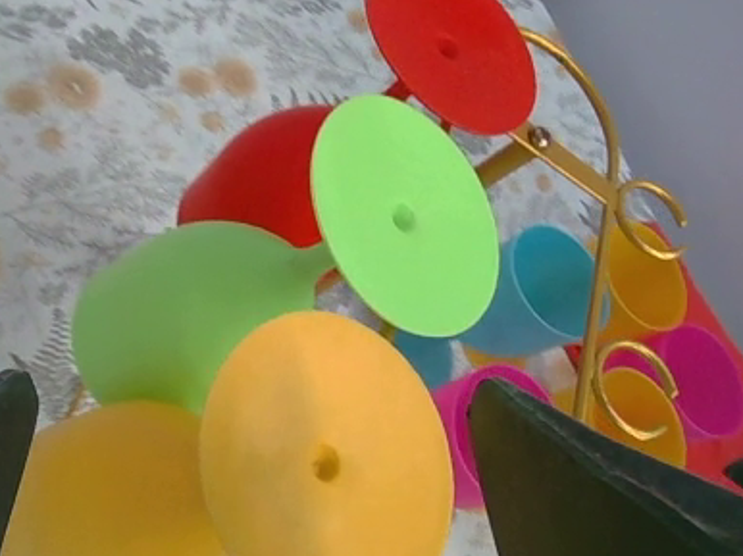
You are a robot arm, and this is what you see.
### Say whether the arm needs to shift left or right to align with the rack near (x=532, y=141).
Right

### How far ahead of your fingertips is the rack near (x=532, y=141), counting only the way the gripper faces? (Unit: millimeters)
Around 135 millimeters

